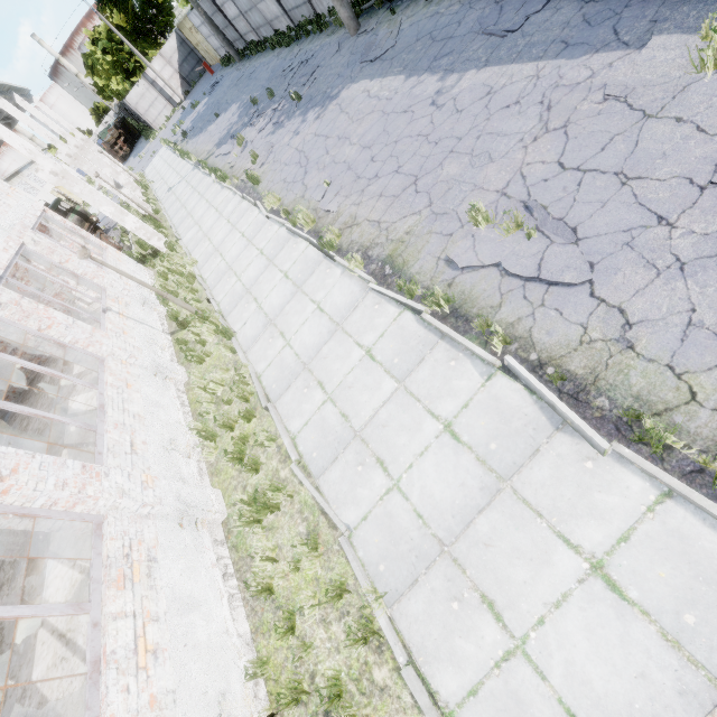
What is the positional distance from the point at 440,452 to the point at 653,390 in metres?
2.30

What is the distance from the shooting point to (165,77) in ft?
122

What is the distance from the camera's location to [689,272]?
3.79m

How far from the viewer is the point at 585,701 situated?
292 centimetres

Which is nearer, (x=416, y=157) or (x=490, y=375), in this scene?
(x=490, y=375)

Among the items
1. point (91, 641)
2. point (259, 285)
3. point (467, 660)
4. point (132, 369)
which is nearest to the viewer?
point (467, 660)

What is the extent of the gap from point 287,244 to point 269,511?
6.70 m

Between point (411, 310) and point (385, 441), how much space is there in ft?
7.14

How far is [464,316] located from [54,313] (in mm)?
8488

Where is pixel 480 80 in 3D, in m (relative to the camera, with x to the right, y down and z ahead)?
(2.57, -5.88, 7.58)

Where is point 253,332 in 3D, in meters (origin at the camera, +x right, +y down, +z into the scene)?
(-2.49, -0.63, 8.53)

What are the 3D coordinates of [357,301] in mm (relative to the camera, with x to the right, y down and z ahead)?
(-11, -1066, 6754)

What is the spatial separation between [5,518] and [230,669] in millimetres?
3342

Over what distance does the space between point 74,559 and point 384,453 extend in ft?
20.1

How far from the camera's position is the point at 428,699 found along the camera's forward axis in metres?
3.48

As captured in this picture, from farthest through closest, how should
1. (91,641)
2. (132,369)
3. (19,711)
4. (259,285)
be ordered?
1. (259,285)
2. (132,369)
3. (19,711)
4. (91,641)

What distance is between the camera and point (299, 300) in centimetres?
801

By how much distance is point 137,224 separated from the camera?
15438 millimetres

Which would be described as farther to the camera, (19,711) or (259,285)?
(259,285)

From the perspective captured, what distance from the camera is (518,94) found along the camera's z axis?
21.8 ft

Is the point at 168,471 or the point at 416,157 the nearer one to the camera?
the point at 168,471

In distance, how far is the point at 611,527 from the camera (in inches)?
129

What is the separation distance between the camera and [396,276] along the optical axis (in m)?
6.48
